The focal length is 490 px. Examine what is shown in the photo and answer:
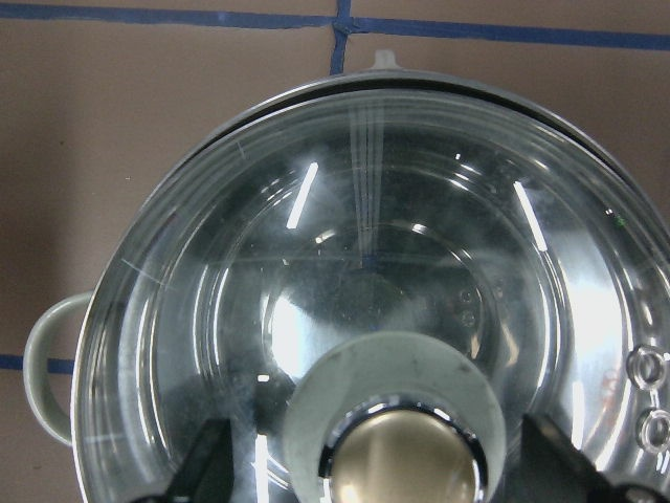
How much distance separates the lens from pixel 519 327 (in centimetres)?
26.4

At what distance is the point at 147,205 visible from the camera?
7.32 inches

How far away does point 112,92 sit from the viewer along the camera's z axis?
32.0 centimetres

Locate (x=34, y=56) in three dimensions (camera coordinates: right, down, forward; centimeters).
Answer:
(-20.1, -13.0, 32.1)

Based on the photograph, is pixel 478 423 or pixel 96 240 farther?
pixel 96 240

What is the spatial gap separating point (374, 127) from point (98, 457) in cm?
17.0

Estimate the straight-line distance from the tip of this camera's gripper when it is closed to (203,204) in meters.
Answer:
0.11

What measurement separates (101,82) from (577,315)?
31.8 cm

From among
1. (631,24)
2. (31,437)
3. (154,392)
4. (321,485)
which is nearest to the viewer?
(321,485)

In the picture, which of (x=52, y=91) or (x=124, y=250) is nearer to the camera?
(x=124, y=250)

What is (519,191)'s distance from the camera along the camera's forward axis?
21.8 cm

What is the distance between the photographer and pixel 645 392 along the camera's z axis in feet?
0.64

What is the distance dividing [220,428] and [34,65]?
303 mm

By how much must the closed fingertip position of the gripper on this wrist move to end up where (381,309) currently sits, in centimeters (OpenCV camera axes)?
(1.3, -2.5, 11.2)

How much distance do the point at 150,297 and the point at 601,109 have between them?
289mm

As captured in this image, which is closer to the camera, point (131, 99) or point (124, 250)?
point (124, 250)

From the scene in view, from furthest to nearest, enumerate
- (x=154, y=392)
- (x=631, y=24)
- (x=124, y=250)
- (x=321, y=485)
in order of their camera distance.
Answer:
(x=631, y=24) > (x=154, y=392) > (x=124, y=250) > (x=321, y=485)

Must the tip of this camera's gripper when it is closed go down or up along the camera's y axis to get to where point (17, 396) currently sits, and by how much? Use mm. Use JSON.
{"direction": "down", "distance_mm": 42}

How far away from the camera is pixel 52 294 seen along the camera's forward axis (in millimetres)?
329

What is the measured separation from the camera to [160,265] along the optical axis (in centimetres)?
20.0

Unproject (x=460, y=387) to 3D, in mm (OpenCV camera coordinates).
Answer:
(38, 42, 150)

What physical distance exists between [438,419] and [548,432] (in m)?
0.03

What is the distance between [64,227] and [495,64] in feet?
0.99

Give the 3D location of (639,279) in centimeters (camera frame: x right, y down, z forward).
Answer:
(11.9, 1.1, 19.2)

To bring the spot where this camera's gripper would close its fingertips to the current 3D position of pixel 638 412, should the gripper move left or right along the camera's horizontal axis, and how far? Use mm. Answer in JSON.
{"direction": "right", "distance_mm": 111}

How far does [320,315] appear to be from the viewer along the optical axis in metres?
0.27

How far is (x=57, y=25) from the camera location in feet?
1.05
